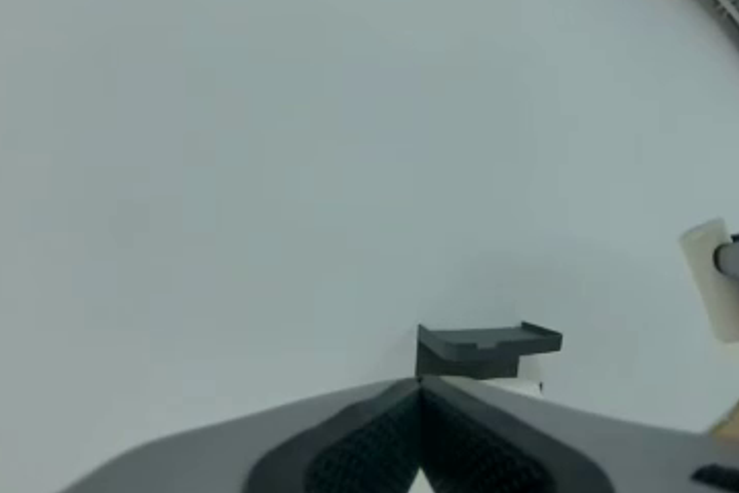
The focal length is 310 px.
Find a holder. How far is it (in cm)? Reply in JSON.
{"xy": [489, 348], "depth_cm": 32.2}
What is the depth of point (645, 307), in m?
0.545
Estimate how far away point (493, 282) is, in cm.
42.2
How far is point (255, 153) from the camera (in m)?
0.333
